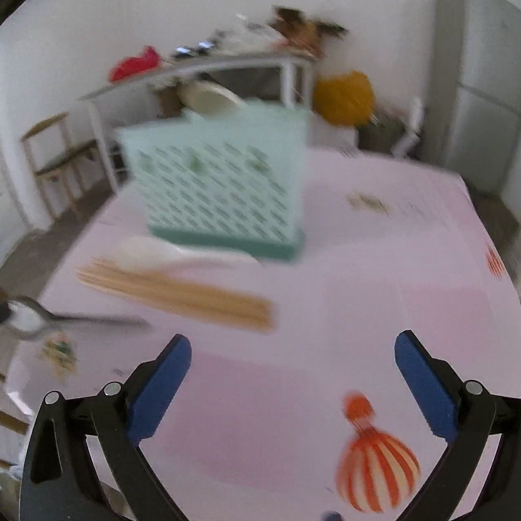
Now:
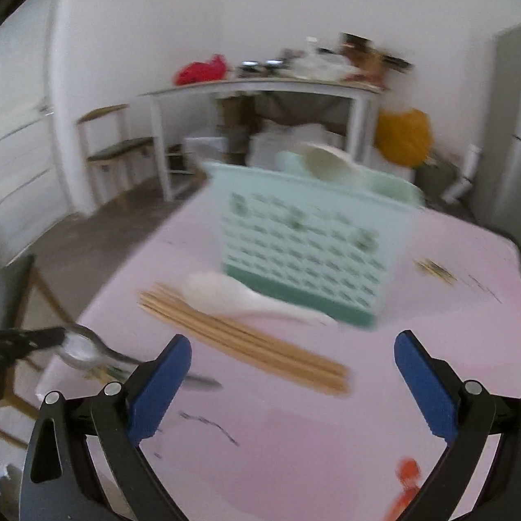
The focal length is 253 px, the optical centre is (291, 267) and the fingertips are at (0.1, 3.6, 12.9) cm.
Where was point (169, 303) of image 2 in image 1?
[104, 273]
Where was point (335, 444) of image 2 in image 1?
[266, 383]
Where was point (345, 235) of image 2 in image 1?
[240, 165]
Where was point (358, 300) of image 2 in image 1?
[272, 231]
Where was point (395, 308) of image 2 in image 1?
[322, 240]
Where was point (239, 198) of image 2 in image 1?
[146, 156]
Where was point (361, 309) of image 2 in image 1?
[279, 242]
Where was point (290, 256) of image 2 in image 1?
[200, 202]
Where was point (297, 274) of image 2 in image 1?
[210, 218]
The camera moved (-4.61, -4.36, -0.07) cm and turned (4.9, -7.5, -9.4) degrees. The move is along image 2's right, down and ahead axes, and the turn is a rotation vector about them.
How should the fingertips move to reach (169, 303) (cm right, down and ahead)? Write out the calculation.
Same point in image 1: (104, 273)
Lens distortion: too large to triangulate
Depth by eye ~ 25.2 cm
Right of the camera ~ -13.3 cm
Down from the camera ~ 4.0 cm
Offset = (right, down, depth) - fingertips = (-13.3, 4.0, 25.2) - (0.1, 3.6, 12.9) = (-13.4, 0.4, 12.3) cm
Between the fingers? no
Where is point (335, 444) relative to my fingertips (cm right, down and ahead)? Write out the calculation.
Same point in image 1: (266, 383)
Lens distortion: too large to triangulate
Depth by eye ~ 15.6 cm
Right of the camera ~ 3.3 cm
Down from the camera ~ 13.4 cm
Offset = (right, down, depth) - fingertips = (3.3, 13.4, 15.6) - (0.1, 3.6, 12.9) = (3.2, 9.8, 2.7) cm
Between the fingers? no
